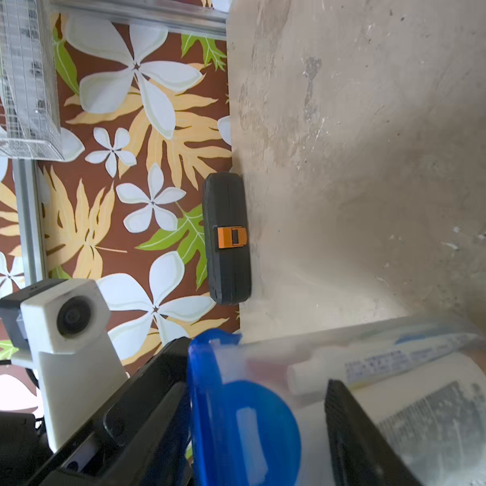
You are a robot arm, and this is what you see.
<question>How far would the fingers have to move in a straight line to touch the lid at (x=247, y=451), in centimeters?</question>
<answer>1.8 centimeters.</answer>
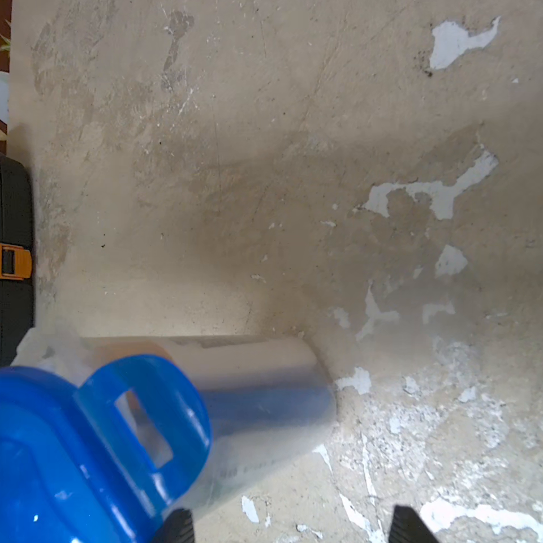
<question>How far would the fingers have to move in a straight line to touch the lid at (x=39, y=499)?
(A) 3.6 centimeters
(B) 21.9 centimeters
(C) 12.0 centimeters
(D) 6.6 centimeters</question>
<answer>D</answer>
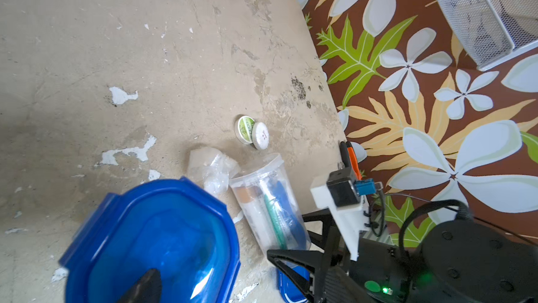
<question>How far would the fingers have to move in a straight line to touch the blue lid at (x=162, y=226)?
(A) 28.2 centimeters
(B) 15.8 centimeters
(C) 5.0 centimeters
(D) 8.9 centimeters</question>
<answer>C</answer>
